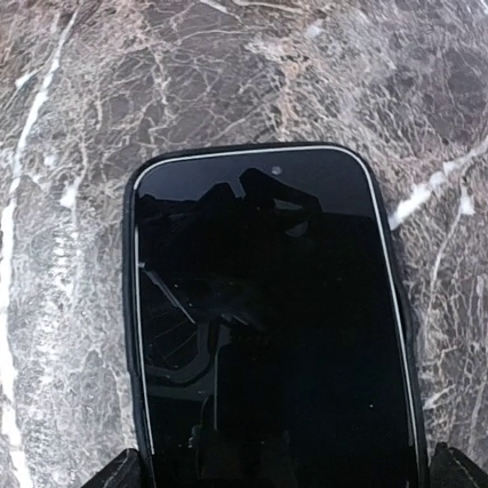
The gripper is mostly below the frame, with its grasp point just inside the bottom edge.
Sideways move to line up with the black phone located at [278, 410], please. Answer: left: 3 millimeters
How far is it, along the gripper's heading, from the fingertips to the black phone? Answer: 12 millimeters
